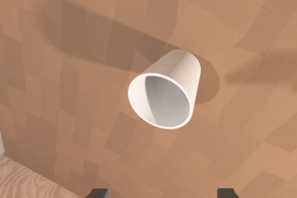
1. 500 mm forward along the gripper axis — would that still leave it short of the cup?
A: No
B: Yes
A: No
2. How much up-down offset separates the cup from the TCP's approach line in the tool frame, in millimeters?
Up by 10 mm
